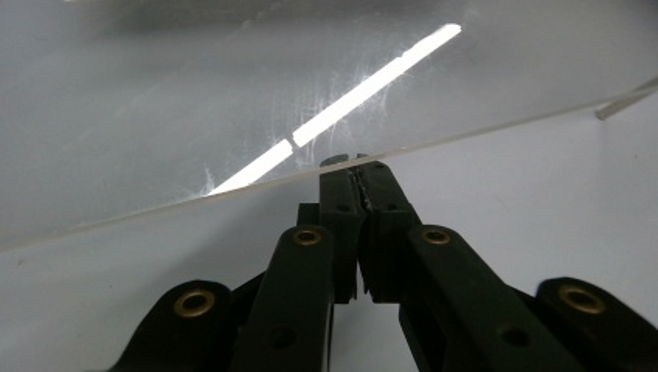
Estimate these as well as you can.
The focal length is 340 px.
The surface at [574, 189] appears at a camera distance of 159 millimetres.
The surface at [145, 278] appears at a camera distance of 96 millimetres.
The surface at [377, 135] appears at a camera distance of 143 millimetres.
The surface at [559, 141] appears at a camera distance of 170 millimetres.
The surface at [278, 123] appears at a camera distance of 119 millimetres.
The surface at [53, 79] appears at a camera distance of 111 millimetres.
